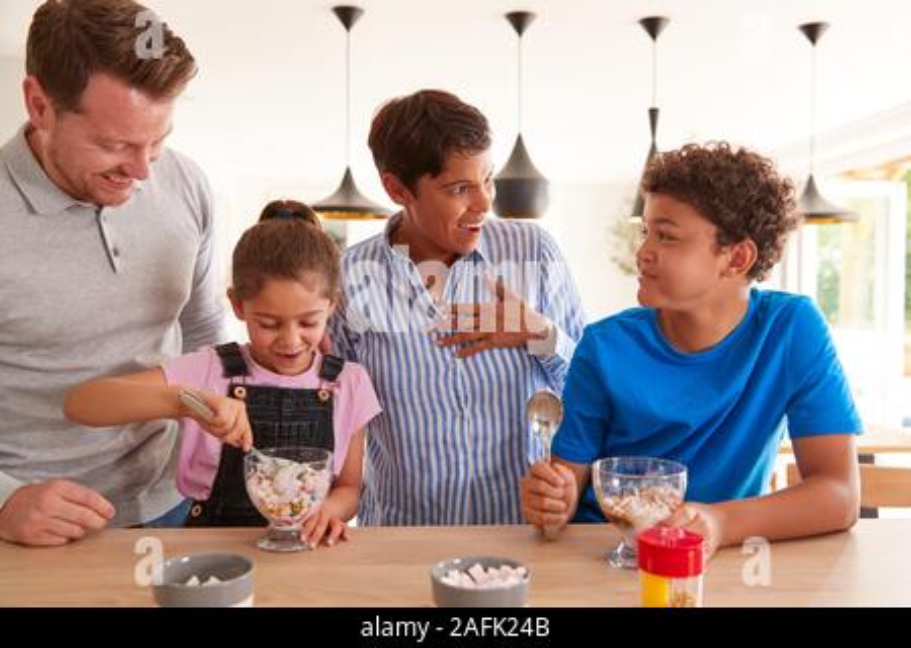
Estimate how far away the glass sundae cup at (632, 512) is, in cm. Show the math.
Edges: (632, 456), (632, 568)
True size ~ 13.5 cm
Size in pixels = 568 - 456 = 112 px
Focal length ~ 890 px
Distance = focal length * true size / size in pixels = 890 * 13.5 / 112 = 107.3 cm
